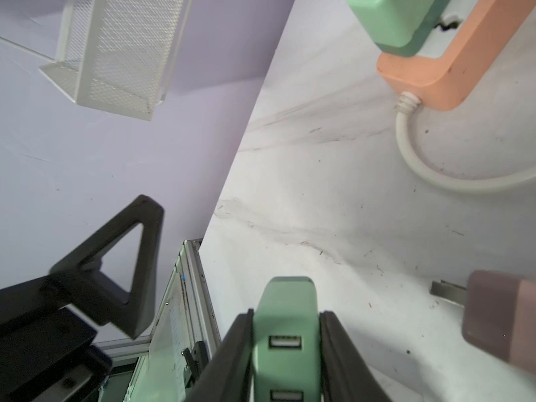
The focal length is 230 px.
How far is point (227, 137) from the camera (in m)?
0.442
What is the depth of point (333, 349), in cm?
7.3
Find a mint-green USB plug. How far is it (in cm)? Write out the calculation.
Pixel: (288, 295)
Endpoints: (253, 340), (319, 338)
Apparent size = √((319 - 253)² + (340 - 338)²) = 66 px
Physical size ≈ 2.5 cm
Distance = focal length × physical size / apparent size = 230 × 2.5 / 66 = 8.7 cm
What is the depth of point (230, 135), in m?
0.444
